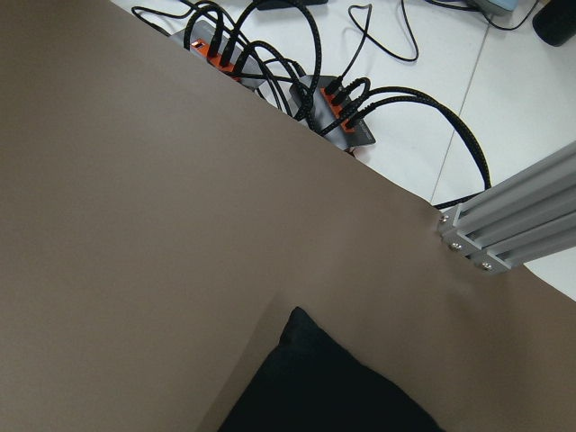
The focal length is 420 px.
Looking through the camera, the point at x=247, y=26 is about 49.0 centimeters away.
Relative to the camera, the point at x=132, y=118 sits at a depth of 31.7 centimeters.
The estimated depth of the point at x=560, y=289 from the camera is 48.8 centimeters.
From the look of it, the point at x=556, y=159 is 27.9 centimeters from the camera.
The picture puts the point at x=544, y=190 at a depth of 28.1 centimeters.
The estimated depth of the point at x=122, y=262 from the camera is 27.5 centimeters.
